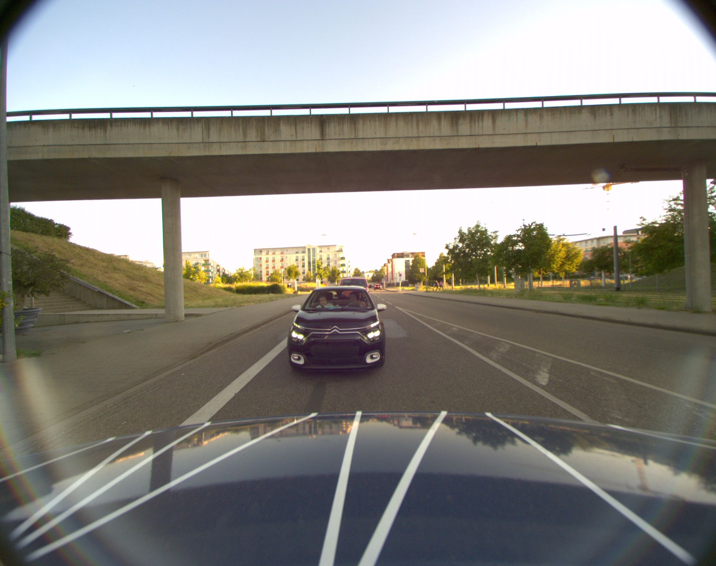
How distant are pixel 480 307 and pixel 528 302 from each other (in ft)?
11.8

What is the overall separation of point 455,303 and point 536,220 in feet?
30.2

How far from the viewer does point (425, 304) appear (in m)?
18.1

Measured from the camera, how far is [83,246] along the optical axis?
20.8 meters

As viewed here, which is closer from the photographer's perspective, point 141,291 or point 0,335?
point 0,335

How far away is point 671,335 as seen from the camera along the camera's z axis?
7367 millimetres

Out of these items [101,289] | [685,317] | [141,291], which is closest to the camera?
[685,317]

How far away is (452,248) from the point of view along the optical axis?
28913 mm

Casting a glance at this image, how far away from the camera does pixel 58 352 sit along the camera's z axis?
6.12 metres

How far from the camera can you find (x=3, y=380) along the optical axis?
4.37 m

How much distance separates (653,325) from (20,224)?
34.6 meters

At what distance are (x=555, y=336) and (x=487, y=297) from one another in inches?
590

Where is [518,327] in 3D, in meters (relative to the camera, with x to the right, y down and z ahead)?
(5.55, 1.45, 8.78)

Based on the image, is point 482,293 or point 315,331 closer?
point 315,331

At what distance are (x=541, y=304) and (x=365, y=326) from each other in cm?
1529

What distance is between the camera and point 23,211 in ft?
57.6

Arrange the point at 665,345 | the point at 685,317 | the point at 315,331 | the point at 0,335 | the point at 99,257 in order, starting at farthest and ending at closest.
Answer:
the point at 99,257
the point at 685,317
the point at 665,345
the point at 0,335
the point at 315,331

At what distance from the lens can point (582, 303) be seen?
46.1 feet

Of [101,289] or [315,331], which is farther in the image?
[101,289]

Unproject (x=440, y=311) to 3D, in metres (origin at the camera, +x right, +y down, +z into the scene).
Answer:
(4.37, 1.39, 13.62)

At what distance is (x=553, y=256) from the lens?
43.4 metres

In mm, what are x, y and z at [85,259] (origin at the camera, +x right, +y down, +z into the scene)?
(-20106, -1884, 18430)

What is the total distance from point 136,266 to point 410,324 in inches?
1033
